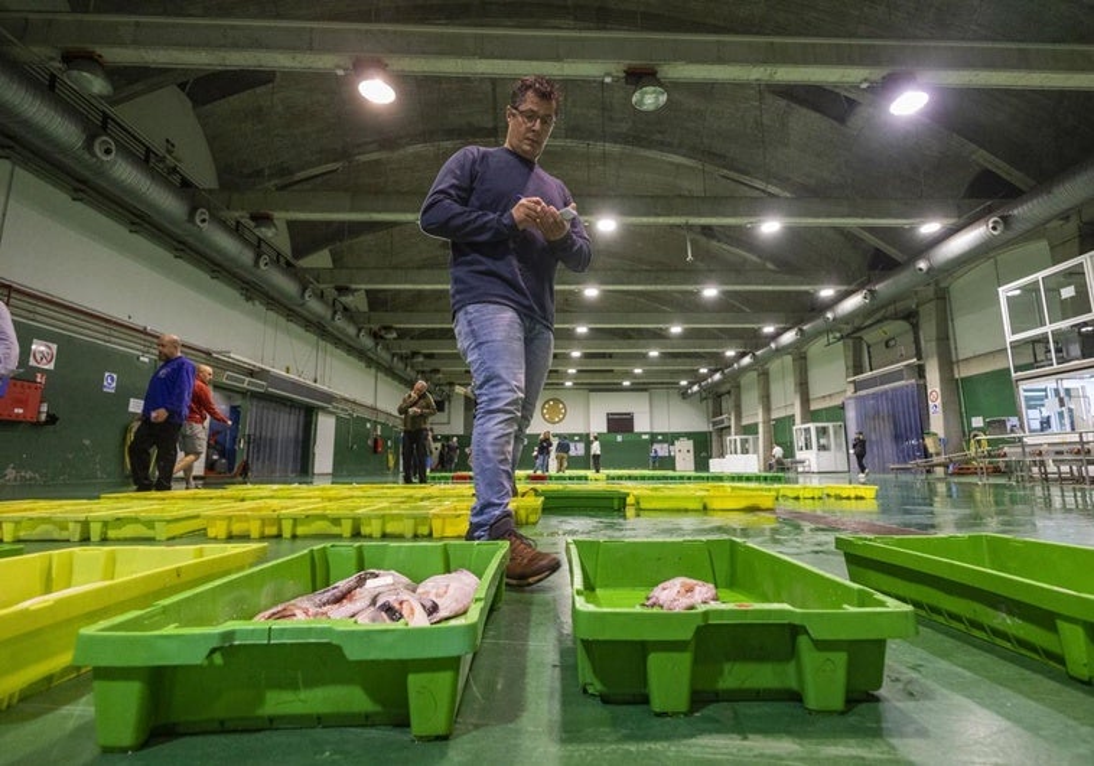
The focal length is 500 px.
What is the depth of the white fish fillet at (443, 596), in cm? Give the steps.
Endpoints: (420, 603), (479, 580)
Actual size ≈ 14.4 cm
Size in the image = sqrt((479 - 420)^2 + (603 - 580)^2) = 63 px
Depth = focal length * actual size / size in the image = 500 * 14.4 / 63 = 114.3 cm
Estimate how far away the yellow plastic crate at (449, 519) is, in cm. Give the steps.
Endpoints: (430, 521), (468, 521)
Actual size ≈ 19.8 cm
Size in the image = 468 - 430 = 38 px
Depth = focal length * actual size / size in the image = 500 * 19.8 / 38 = 260.5 cm
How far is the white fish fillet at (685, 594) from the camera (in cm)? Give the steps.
Endpoints: (645, 597), (718, 596)
Actual size ≈ 17.7 cm
Size in the image = sqrt((718 - 645)^2 + (597 - 596)^2) = 73 px
Depth = focal length * actual size / size in the image = 500 * 17.7 / 73 = 121.2 cm
